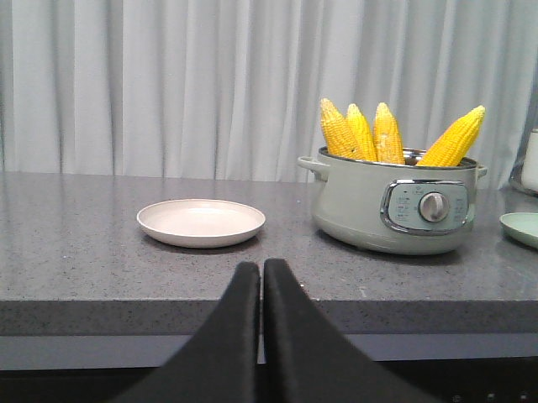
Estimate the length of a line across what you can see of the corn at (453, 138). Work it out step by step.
Physical size ≈ 4.2 cm
Endpoints: (445, 131), (467, 150)
Size in the image = √((467 − 445)² + (150 − 131)²) = 29 px
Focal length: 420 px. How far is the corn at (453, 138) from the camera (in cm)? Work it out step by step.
Distance from the camera = focal length × physical size / size in the image = 420 × 4.2 / 29 = 60.8 cm
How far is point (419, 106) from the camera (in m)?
1.064
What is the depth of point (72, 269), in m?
0.492
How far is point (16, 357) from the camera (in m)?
0.437
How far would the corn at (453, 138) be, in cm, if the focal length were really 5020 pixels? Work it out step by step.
Distance from the camera = focal length × physical size / size in the image = 5020 × 4.2 / 29 = 727.0 cm
